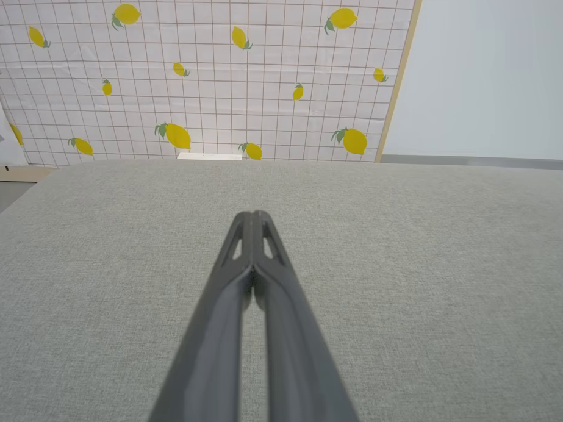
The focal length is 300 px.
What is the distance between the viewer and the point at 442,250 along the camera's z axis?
1.091ft

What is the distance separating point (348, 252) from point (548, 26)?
4.055ft

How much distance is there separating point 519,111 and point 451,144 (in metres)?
0.252

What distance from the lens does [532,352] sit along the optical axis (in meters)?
0.253

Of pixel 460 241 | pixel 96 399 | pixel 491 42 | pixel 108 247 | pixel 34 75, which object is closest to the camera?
pixel 96 399

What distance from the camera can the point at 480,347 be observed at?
250mm

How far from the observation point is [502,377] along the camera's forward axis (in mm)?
235

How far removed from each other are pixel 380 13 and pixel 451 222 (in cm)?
69.3

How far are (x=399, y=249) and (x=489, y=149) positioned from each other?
1198 millimetres

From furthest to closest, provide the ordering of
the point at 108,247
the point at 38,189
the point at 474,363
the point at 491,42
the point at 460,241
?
1. the point at 491,42
2. the point at 38,189
3. the point at 460,241
4. the point at 108,247
5. the point at 474,363

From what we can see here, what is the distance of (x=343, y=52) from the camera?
0.850 m

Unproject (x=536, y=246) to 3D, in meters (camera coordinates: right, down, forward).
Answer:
(0.276, 0.038, 0.354)

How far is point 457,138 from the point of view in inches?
48.15

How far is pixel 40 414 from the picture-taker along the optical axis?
17.5 cm

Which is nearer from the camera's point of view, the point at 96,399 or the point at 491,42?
the point at 96,399

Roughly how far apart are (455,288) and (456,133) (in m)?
1.108

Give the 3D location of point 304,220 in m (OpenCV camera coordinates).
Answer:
(0.026, 0.010, 0.352)

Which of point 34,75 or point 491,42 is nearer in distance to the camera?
point 34,75

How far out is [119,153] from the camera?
92.8 cm

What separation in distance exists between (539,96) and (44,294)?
1.541 m

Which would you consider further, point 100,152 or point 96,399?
point 100,152

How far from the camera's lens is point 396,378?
22.5cm

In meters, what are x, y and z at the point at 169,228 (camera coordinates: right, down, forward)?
(-0.125, 0.020, 0.320)
